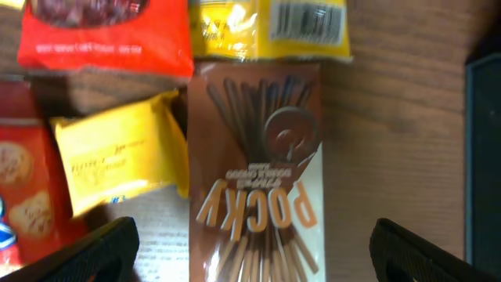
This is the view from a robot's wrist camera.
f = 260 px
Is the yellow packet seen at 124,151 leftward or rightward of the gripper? Looks like left.
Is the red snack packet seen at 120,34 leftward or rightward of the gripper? Looks like left.
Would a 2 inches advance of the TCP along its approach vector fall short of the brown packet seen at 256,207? No
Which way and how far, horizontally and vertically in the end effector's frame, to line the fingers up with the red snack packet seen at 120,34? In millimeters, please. Move 66 millimeters left and 64 millimeters up.
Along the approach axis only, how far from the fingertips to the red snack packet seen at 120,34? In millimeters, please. Approximately 68 millimeters.
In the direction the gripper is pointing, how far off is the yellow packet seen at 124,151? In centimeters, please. Around 4.8 centimeters forward.
